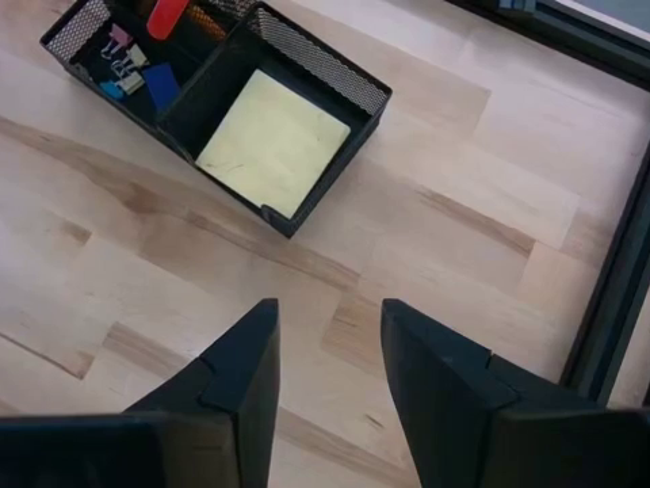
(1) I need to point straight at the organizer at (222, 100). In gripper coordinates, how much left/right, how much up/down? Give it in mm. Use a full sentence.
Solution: In the gripper frame, pointing the fingers straight at the organizer at (222, 100) calls for a shift of 62 mm left and 40 mm up.
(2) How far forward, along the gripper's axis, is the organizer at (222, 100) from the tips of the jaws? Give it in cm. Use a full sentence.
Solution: Depth-wise, along the approach, the organizer at (222, 100) lies in front of the fingers by 21.4 cm.
